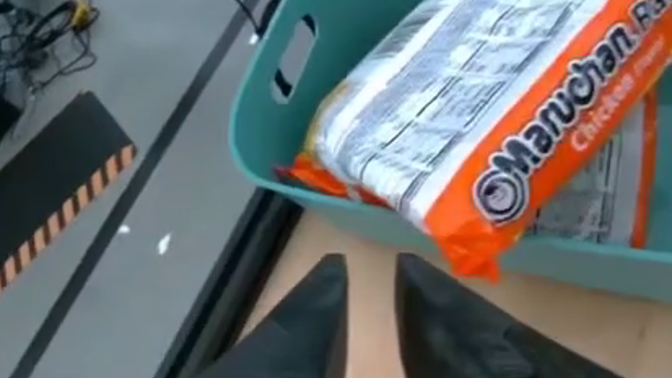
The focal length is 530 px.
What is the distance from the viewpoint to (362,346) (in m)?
0.22

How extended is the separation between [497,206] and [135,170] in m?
1.57

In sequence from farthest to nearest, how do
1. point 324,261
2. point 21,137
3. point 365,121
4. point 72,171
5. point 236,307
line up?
1. point 21,137
2. point 72,171
3. point 236,307
4. point 365,121
5. point 324,261

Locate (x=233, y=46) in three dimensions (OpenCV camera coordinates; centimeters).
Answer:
(-32.9, -45.5, 168.2)

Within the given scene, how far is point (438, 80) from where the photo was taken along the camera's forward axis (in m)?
0.17

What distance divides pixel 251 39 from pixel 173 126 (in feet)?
1.20

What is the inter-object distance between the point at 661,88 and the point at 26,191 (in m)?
1.90

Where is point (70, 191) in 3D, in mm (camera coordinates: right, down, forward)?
(-836, 8, 1634)

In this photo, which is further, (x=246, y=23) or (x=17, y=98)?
(x=17, y=98)

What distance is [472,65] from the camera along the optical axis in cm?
16.9

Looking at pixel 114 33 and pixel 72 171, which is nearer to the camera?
pixel 72 171

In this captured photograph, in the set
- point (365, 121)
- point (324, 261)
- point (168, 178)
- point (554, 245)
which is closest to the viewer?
point (324, 261)

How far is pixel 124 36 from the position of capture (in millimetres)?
1959

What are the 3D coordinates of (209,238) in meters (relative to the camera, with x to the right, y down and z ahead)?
(-0.324, 0.126, 1.333)

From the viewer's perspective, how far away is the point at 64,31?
216.7 cm

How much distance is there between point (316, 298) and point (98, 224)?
1.59 metres

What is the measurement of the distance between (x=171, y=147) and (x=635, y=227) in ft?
4.93

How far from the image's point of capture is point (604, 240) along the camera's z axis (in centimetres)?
17.7

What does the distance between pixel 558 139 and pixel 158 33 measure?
195.1cm

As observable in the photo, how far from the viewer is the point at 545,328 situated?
0.657 ft

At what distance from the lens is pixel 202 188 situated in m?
1.43

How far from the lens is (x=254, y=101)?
0.708ft

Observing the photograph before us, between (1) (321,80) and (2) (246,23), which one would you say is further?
(2) (246,23)
